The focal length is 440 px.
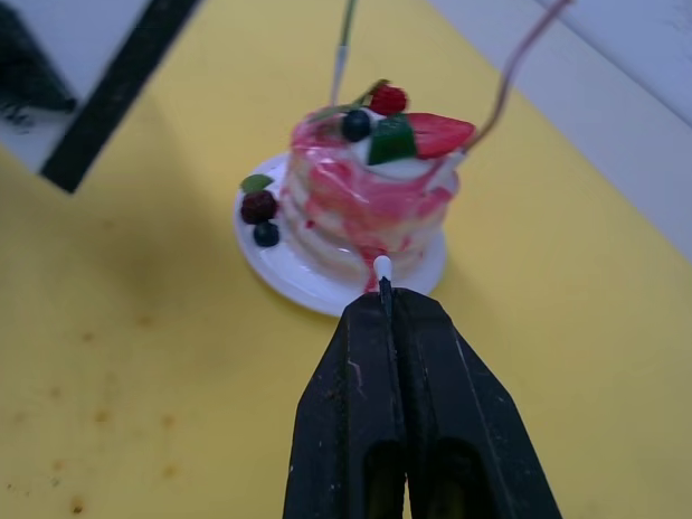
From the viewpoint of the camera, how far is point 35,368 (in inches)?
6.81

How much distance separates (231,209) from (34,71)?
5.10 inches

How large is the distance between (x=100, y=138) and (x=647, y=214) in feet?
1.366

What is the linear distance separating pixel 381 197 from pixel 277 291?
0.076 metres

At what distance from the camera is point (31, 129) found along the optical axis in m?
0.131

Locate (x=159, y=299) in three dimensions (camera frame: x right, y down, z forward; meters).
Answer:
(-0.088, 0.019, 0.203)

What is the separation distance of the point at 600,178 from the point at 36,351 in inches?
16.73

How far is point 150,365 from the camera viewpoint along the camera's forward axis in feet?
0.608

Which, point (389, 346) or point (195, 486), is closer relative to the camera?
point (389, 346)

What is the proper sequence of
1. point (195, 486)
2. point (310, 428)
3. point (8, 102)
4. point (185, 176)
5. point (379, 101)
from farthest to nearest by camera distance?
point (185, 176) → point (379, 101) → point (195, 486) → point (8, 102) → point (310, 428)

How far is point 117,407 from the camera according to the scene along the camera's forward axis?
0.173 metres

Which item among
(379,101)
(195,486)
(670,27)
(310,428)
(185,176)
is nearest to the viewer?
(310,428)

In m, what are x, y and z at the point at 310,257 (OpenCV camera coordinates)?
(-0.018, -0.001, 0.217)

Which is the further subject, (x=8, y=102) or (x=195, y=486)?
(x=195, y=486)

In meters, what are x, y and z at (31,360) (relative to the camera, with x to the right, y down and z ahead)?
(-0.127, 0.041, 0.174)

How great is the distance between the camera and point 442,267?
9.69 inches

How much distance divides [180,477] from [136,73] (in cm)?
14.3

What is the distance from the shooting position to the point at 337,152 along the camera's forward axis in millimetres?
193

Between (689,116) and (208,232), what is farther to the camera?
(689,116)

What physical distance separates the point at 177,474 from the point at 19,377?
0.074m

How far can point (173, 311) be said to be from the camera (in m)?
0.202

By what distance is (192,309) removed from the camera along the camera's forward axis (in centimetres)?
20.6

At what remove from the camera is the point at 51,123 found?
13.0 cm
